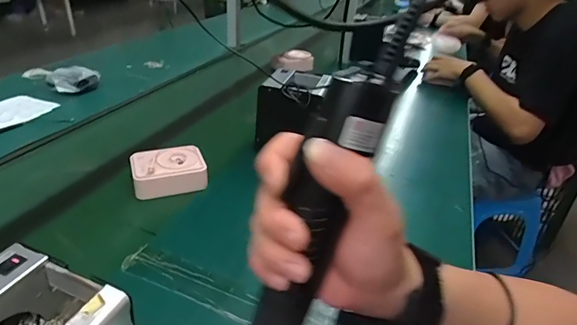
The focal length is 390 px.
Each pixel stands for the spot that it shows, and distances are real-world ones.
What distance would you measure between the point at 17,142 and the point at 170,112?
1.705 ft

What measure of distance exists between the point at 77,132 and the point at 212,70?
0.599 m

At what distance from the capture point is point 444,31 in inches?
53.61

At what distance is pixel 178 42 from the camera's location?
171.8 centimetres

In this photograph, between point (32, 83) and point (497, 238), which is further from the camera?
point (497, 238)

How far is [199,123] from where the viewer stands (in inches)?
44.05

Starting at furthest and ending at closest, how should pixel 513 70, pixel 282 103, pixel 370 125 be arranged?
pixel 513 70
pixel 282 103
pixel 370 125

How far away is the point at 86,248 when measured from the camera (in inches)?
22.56

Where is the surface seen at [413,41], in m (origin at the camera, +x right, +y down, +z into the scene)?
(0.535, -0.521, 1.727)

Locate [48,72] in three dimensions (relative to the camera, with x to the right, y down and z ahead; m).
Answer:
(-0.656, -0.246, 1.047)

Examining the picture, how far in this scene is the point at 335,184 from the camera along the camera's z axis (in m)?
0.195

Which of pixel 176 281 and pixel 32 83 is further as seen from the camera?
pixel 32 83

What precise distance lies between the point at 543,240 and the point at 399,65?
113.3 centimetres

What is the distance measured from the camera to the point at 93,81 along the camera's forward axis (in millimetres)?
1064

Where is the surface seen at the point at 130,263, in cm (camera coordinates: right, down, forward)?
(-21.4, 13.7, 52.5)

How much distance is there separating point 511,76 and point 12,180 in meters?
1.365

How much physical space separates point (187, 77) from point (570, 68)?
1115 mm

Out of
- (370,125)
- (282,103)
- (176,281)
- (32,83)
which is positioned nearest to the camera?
(370,125)

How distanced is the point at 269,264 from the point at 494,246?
1.678 meters

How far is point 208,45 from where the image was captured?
1.562 m

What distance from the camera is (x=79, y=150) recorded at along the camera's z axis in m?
0.781

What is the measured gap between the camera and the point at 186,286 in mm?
501

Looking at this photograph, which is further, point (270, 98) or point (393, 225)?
point (270, 98)
